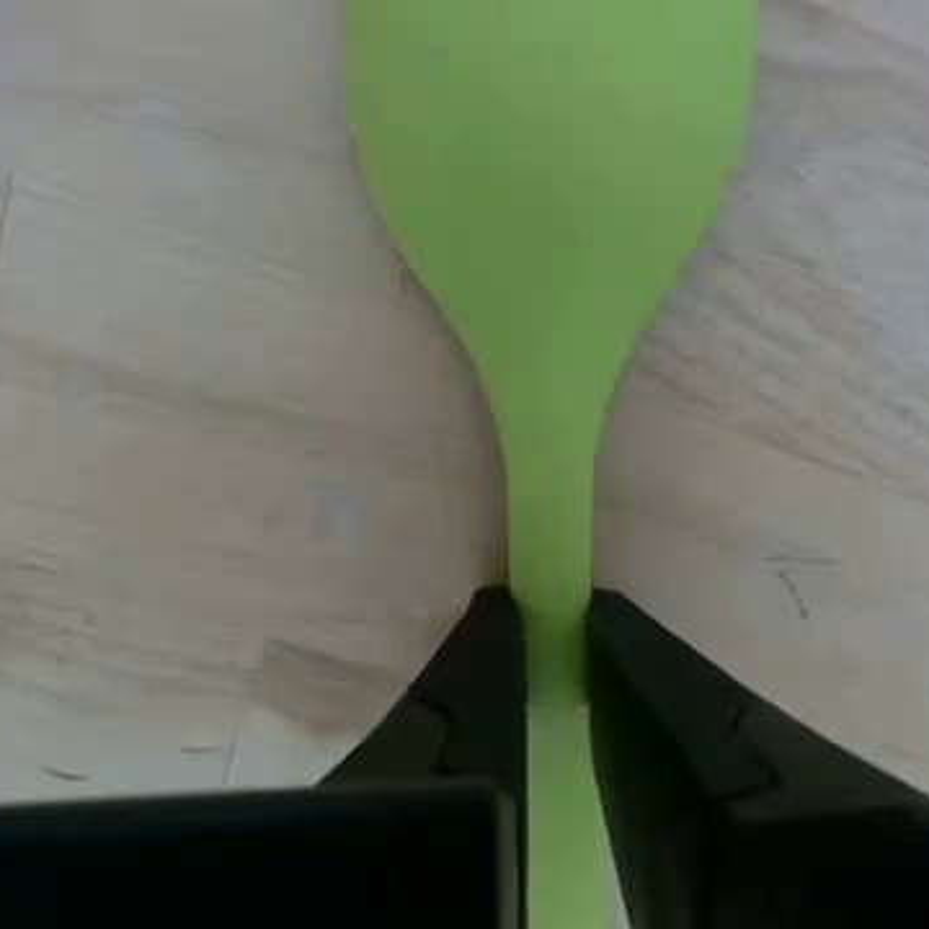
**Question:** How far are the gripper fingertips from the green spatula near (545, 179) (centimetres)?
**Answer:** 5.4

